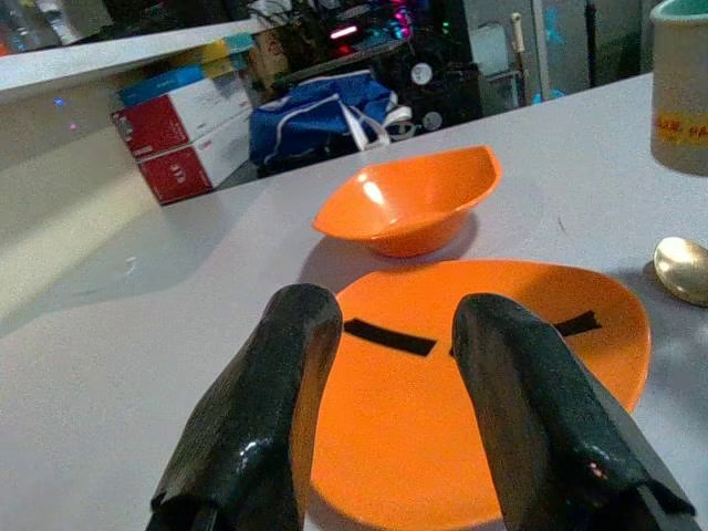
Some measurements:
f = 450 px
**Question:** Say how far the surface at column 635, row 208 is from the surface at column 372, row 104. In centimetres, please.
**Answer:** 64.1 centimeters

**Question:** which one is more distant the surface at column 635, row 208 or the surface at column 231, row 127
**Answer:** The surface at column 231, row 127

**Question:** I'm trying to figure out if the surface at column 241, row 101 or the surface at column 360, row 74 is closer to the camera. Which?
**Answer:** The surface at column 360, row 74

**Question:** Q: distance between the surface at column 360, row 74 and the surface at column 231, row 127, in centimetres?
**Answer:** 32.0 centimeters

